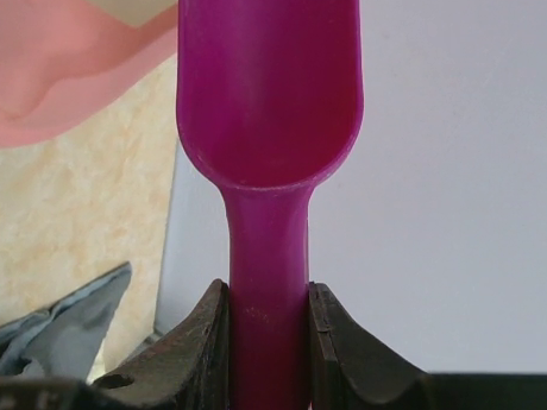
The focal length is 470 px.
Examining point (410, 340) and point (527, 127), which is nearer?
point (527, 127)

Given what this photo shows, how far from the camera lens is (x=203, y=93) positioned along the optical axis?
145 millimetres

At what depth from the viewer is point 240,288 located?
0.425 feet

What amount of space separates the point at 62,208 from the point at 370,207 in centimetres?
26.1

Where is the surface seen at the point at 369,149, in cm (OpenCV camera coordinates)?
(8.2, -4.7, 39.7)

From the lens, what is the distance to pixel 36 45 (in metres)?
0.16

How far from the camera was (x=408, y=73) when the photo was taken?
0.35 metres

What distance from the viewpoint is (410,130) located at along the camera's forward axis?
1.215 feet

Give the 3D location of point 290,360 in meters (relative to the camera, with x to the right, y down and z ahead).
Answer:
(0.005, 0.043, 0.126)

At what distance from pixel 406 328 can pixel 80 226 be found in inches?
13.08

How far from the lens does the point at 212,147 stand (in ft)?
0.46

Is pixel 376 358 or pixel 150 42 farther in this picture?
pixel 150 42

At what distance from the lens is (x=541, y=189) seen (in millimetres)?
339

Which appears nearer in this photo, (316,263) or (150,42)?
(150,42)

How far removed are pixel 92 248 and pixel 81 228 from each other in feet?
0.13

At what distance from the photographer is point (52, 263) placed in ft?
1.31

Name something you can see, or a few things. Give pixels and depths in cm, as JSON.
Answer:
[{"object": "empty magenta scoop", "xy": [268, 77], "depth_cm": 14.4}]

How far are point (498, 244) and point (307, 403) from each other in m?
0.31
